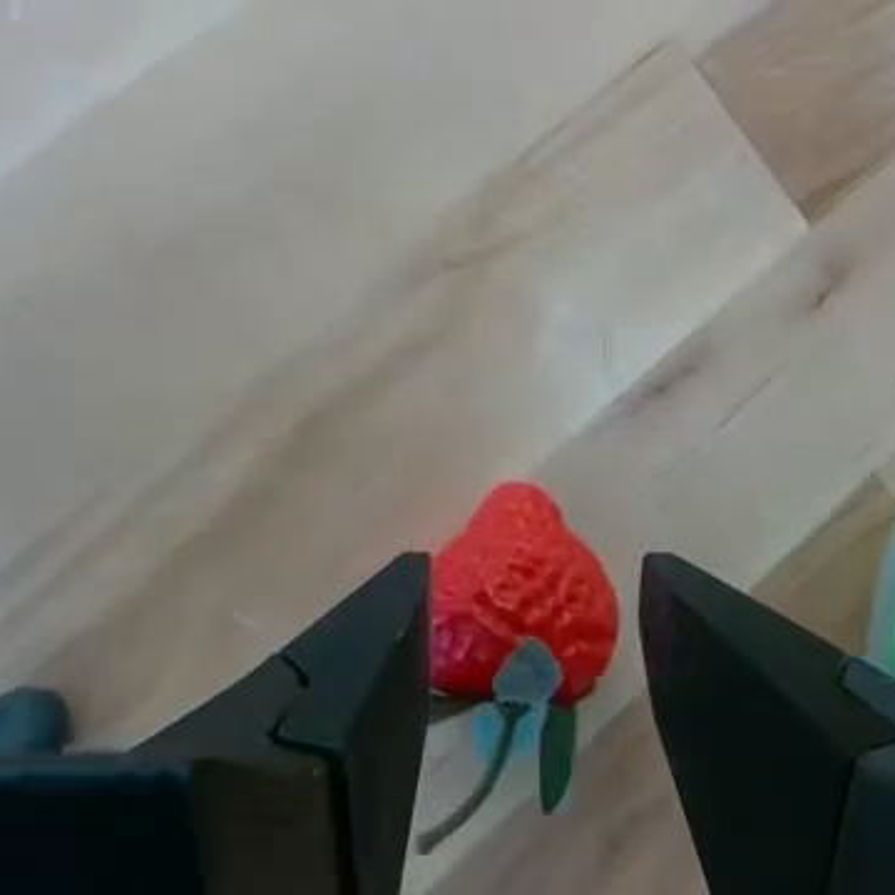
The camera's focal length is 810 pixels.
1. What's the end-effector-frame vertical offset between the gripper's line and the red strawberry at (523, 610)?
Move 8 millimeters down.
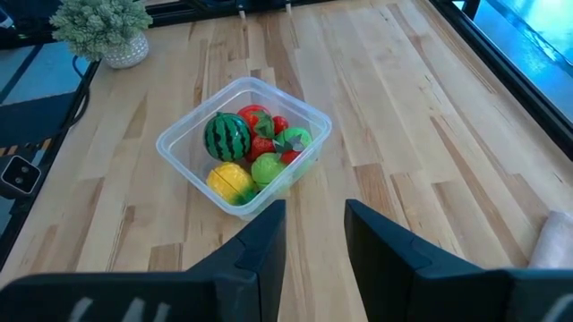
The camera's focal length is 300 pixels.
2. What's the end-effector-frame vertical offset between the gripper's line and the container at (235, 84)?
Move 9 millimeters up.
